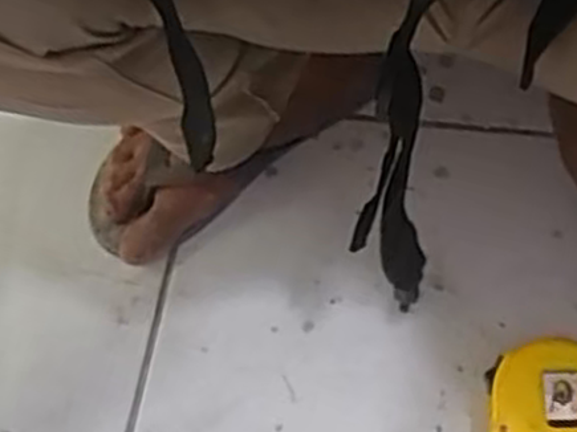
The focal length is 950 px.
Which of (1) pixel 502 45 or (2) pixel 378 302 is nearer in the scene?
(1) pixel 502 45

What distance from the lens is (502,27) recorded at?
0.505 metres

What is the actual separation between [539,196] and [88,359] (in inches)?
12.99

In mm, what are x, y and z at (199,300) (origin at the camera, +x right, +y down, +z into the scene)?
(-61, 57, 661)

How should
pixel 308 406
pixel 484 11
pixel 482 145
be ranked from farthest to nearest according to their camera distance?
1. pixel 482 145
2. pixel 308 406
3. pixel 484 11

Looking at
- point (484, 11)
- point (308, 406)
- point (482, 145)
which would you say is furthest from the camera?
point (482, 145)

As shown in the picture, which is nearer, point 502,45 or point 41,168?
point 502,45

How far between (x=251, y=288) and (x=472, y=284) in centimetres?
15.1

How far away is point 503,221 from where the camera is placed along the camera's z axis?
661 mm

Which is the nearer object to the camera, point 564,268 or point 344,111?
point 564,268

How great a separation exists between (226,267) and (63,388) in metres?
0.134

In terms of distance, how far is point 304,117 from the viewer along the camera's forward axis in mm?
684

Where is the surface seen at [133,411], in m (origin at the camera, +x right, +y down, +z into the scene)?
(-0.101, 0.127, 0.632)

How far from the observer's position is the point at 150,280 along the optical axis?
669 mm

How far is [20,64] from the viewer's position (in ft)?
1.229

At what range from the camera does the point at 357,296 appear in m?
0.647

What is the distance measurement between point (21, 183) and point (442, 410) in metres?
0.347

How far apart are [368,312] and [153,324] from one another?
0.147 metres

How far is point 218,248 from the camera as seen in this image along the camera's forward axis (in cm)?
67.6

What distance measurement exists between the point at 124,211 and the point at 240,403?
15.8cm

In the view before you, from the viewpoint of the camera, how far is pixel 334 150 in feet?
2.309

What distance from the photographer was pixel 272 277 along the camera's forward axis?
2.175ft

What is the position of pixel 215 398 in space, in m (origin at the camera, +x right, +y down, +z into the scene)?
(-0.047, 0.119, 0.632)
